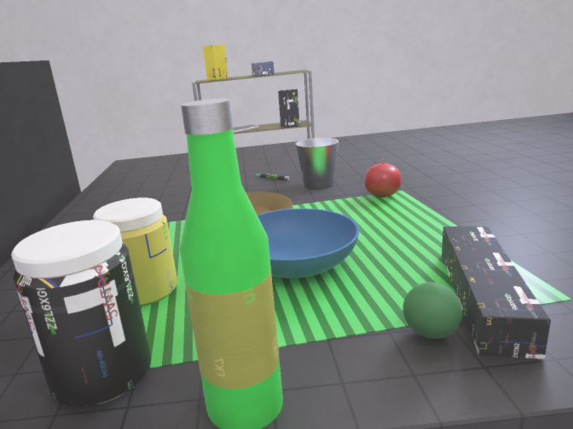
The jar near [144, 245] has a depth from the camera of 46 centimeters.
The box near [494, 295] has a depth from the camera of 40 centimeters.
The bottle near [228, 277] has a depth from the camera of 27 centimeters.
